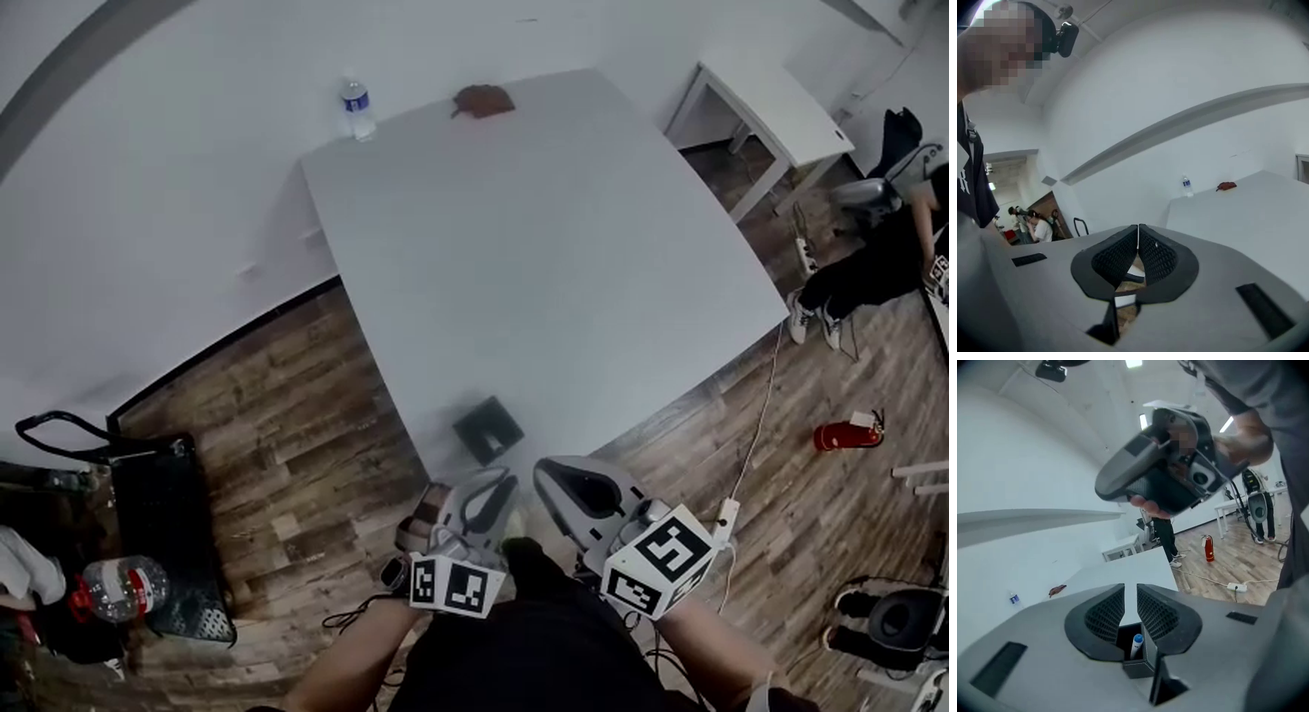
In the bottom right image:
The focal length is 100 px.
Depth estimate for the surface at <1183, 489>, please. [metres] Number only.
0.125

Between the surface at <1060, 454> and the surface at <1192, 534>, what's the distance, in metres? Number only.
3.699

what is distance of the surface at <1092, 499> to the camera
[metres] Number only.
1.512

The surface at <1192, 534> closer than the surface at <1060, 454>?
no

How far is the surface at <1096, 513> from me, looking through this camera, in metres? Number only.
1.634

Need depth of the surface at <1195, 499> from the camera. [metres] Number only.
0.127

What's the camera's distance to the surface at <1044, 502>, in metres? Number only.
0.658

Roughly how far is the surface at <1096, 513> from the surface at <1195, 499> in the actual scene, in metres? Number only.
1.693

